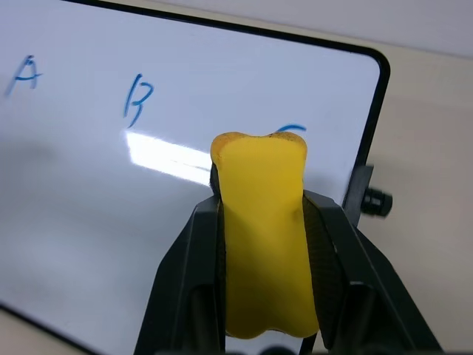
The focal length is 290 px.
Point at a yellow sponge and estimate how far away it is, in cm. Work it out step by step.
Pixel: (270, 296)
Opposite edges: (257, 136), (270, 328)
Size in pixels = sqrt((270 - 257)^2 + (328 - 136)^2) = 192 px
Physical size ≈ 6.1 cm
Depth = focal length * physical size / size in pixels = 290 * 6.1 / 192 = 9.2 cm
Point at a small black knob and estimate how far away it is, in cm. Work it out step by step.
Pixel: (377, 203)
Opposite edges: (363, 199), (391, 207)
Size in pixels = sqrt((391 - 363)^2 + (207 - 199)^2) = 29 px
Physical size ≈ 1.3 cm
Depth = focal length * physical size / size in pixels = 290 * 1.3 / 29 = 13.0 cm
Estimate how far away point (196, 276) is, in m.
0.063
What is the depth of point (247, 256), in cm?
9.0
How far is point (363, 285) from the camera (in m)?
0.061
